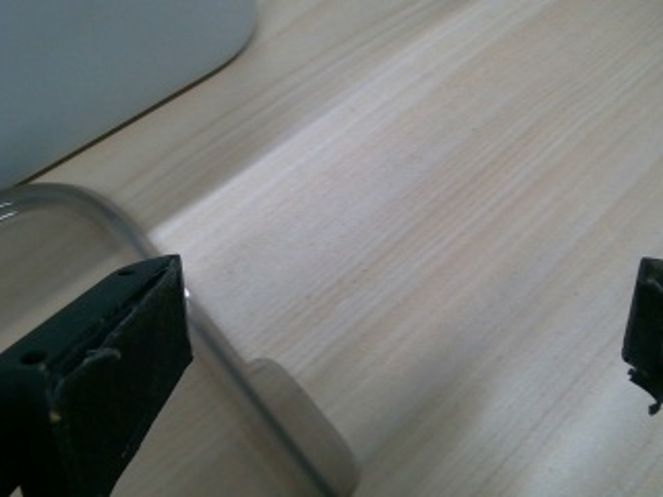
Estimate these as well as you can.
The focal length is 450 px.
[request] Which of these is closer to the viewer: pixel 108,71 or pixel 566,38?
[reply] pixel 108,71
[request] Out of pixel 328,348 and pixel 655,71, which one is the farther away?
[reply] pixel 655,71
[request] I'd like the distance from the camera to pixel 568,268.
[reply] 14.8 centimetres
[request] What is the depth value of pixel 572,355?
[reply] 13.7 centimetres
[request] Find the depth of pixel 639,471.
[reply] 12.4 centimetres
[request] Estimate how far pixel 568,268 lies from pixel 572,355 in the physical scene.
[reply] 3.0 centimetres
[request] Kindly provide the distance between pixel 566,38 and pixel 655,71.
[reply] 4.0 centimetres
